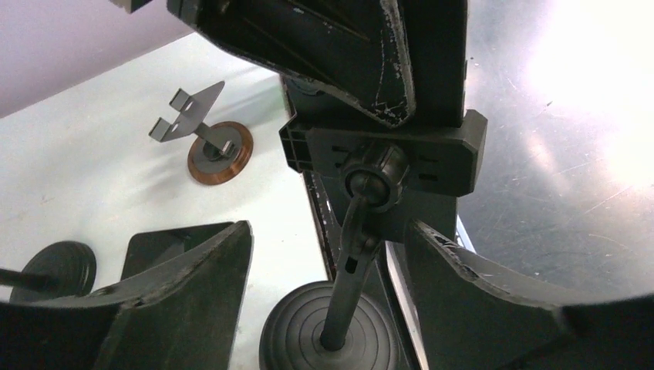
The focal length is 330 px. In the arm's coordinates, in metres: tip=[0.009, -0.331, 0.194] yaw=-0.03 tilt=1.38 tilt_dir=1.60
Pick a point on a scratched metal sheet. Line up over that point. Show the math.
Scratched metal sheet: at (557, 211)
Going straight down, the gripper lands at: (381, 294)
Offset right in the picture ≈ 0.161 m
Offset up in the picture ≈ 0.061 m
Picture right, in the arm's axes = (cos(yaw), sin(yaw)) = (cos(-0.03), sin(-0.03)) = (1.000, -0.030)
Picture up, in the arm's axes = (-sin(yaw), cos(yaw)) = (0.030, 1.000)
Move = offset right × picture right + offset up × picture up = 0.161 × (1.000, -0.030) + 0.061 × (0.030, 1.000) = (0.163, 0.056) m
Goal = tip + move = (0.009, -0.331) + (0.163, 0.056) = (0.172, -0.275) m
Distance to move = √(0.163² + 0.056²) = 0.172 m
Lined up already (within 0.02 m)? 0.172 ≥ 0.02, so no
